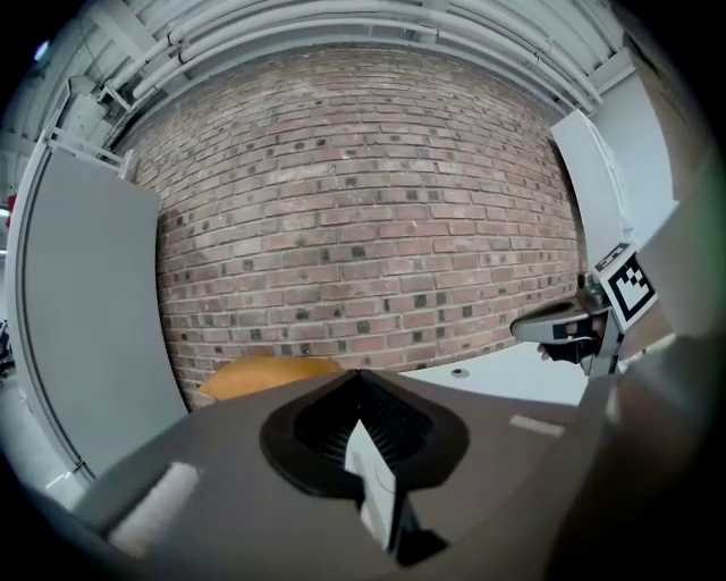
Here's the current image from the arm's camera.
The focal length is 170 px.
The depth of point x=337, y=157 is 504 mm.
From the lens, point x=296, y=342 is about 525 mm away.
In the real scene, point x=296, y=342 and point x=255, y=376 are separated by 173 mm, point to point.
When point x=255, y=376 and point x=230, y=309 are compared by camera distance, the farther is point x=230, y=309.
Point x=398, y=288 appears at a camera distance of 534 mm.
The distance between the lens and point x=474, y=327 is 557 mm.
Looking through the camera, point x=439, y=266 is about 538 mm away.
